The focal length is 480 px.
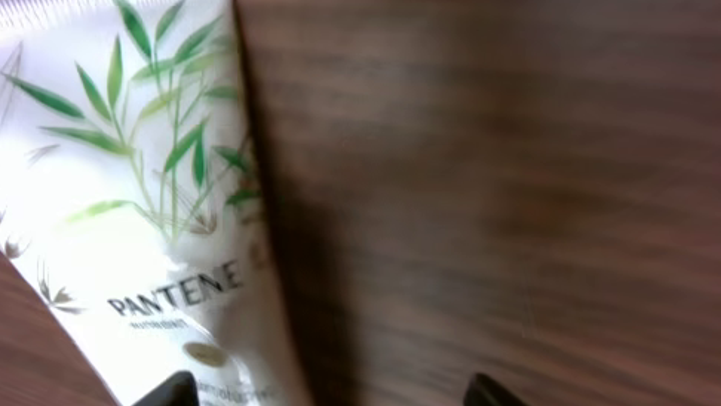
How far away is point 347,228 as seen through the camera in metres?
0.13

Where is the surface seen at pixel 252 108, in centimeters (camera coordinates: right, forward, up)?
(-2.7, 12.0, 2.4)

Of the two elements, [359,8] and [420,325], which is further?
[420,325]

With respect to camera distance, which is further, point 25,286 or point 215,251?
point 25,286

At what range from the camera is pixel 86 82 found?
11.6cm

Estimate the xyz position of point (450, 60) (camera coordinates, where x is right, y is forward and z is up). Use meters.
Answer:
(0.019, 0.108, 0.031)

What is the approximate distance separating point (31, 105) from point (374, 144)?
8.9 centimetres

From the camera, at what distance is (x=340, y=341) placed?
0.14m

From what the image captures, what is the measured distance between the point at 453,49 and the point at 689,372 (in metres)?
0.10

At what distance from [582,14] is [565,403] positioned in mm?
98

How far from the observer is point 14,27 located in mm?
117

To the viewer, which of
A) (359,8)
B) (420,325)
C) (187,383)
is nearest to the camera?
(187,383)

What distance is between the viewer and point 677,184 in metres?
0.11

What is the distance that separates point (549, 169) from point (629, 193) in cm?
1.8

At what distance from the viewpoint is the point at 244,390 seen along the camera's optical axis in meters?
0.13

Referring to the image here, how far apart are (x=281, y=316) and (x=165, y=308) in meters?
0.03

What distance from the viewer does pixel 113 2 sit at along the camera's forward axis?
112mm

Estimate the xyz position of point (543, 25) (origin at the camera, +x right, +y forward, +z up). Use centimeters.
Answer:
(3.7, 10.3, 3.6)

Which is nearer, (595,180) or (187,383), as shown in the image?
(187,383)

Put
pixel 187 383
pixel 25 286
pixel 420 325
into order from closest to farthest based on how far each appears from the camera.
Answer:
pixel 187 383 → pixel 420 325 → pixel 25 286

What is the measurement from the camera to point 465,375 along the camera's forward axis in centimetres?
13.4

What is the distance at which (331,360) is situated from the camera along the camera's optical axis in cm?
14.2

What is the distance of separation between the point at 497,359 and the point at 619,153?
6.1cm
